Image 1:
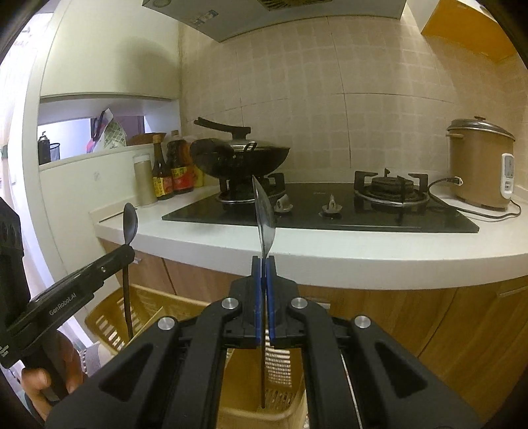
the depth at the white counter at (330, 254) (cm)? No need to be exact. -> Approx. 25 cm
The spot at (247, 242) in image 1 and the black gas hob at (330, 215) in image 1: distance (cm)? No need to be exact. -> Approx. 17 cm
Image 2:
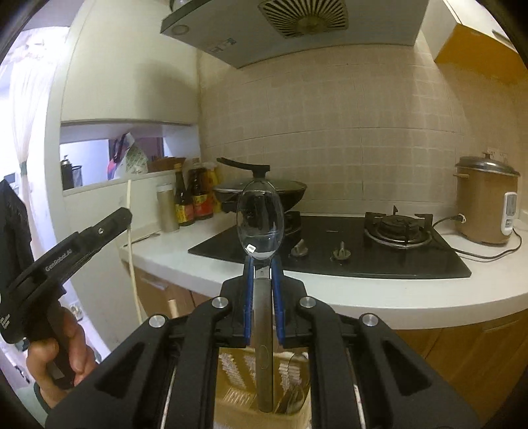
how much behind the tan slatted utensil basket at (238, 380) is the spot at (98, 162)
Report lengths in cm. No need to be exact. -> Approx. 82 cm
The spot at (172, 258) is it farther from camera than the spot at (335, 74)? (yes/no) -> No
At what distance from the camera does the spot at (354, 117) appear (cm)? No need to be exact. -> Approx. 70 cm
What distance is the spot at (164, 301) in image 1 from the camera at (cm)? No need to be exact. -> Approx. 15 cm
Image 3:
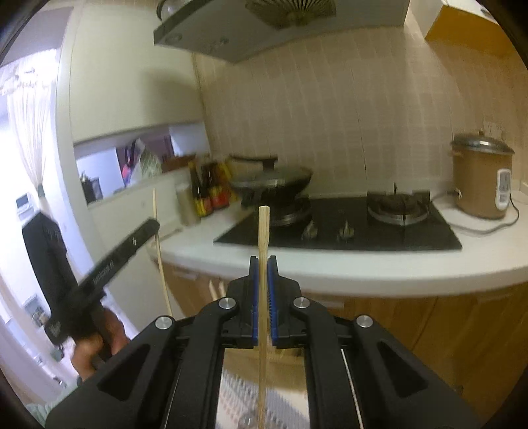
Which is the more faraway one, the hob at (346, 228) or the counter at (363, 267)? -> The hob
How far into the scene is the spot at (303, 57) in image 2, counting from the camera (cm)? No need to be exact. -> Approx. 70 cm
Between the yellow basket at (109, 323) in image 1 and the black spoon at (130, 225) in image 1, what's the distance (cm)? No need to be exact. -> Approx. 10 cm
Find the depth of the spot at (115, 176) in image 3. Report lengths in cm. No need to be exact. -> Approx. 120 cm
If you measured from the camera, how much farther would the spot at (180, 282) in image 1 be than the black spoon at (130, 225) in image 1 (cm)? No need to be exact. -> Approx. 26 cm
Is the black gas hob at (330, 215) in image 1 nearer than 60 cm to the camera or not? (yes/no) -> Yes
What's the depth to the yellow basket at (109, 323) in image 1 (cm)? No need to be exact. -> Approx. 13 cm
